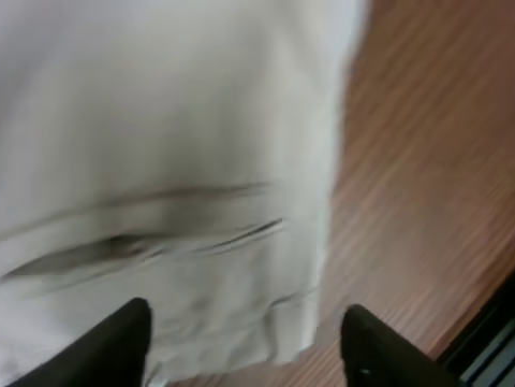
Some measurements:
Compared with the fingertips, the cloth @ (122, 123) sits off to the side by 59 millimeters left.
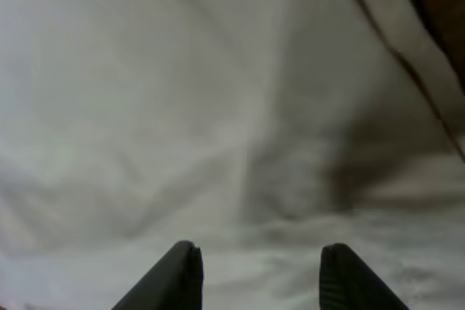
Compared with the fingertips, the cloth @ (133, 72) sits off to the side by 35 millimeters left.
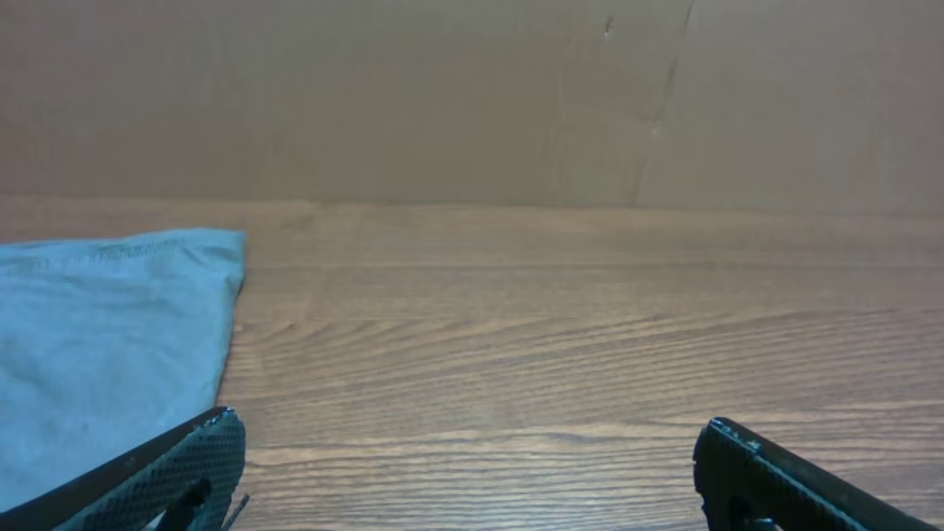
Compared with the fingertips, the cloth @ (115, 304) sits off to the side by 261 millimeters left.
